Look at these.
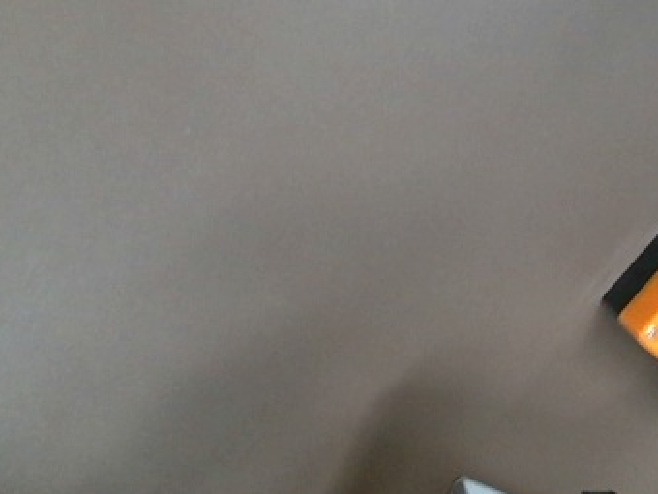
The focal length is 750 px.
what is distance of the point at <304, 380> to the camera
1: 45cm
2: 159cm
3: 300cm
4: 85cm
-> 1
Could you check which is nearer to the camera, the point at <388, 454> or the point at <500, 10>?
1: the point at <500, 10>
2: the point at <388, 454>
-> 1
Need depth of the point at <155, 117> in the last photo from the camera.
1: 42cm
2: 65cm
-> 1
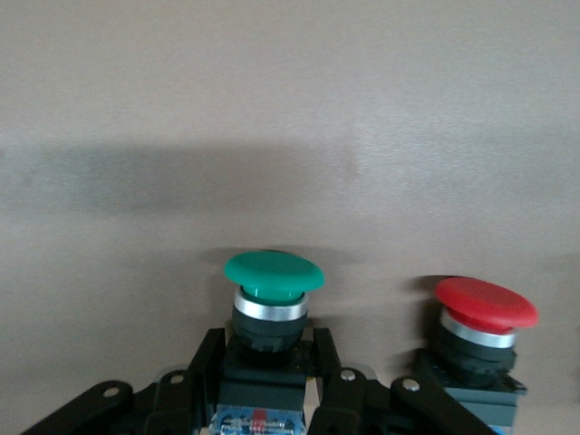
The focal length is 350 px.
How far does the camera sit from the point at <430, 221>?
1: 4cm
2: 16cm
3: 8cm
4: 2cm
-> 2
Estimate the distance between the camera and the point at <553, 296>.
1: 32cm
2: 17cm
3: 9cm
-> 2
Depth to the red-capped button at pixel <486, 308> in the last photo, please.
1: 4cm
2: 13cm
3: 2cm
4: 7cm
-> 2
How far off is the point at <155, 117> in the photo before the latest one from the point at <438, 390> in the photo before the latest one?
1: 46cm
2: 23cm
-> 2
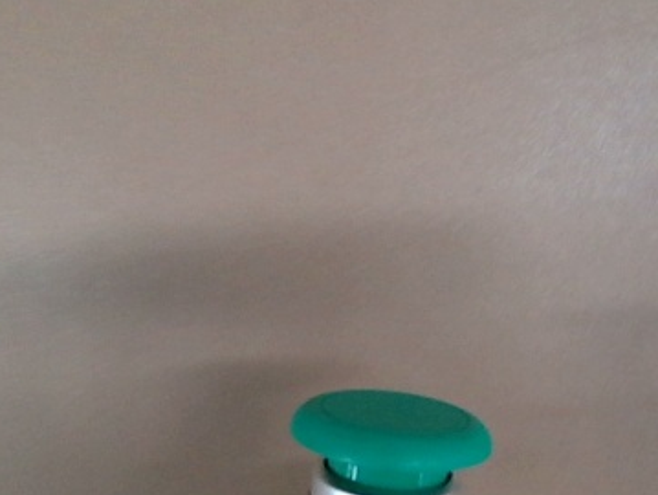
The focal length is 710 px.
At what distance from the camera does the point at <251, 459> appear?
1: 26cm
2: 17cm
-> 1
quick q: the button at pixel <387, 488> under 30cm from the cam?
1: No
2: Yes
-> 2
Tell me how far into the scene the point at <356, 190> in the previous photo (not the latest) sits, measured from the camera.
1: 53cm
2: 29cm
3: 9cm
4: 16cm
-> 4
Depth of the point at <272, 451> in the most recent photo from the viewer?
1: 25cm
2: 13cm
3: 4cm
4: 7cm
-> 1
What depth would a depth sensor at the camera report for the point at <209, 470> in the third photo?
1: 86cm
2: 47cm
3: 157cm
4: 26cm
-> 4
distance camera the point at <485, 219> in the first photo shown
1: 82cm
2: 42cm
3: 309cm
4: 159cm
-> 2
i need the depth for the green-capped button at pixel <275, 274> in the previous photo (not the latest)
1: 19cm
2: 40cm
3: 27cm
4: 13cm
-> 4
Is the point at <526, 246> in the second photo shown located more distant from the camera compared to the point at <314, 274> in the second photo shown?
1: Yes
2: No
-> 1
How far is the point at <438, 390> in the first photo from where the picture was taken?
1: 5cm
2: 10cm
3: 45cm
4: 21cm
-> 3
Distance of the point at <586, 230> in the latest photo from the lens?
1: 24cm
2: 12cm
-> 1
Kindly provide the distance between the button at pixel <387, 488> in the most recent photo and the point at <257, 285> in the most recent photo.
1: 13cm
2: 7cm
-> 1
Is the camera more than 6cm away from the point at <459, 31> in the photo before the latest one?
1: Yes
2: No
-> 1
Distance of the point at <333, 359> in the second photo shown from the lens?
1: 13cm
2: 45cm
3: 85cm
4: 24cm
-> 1
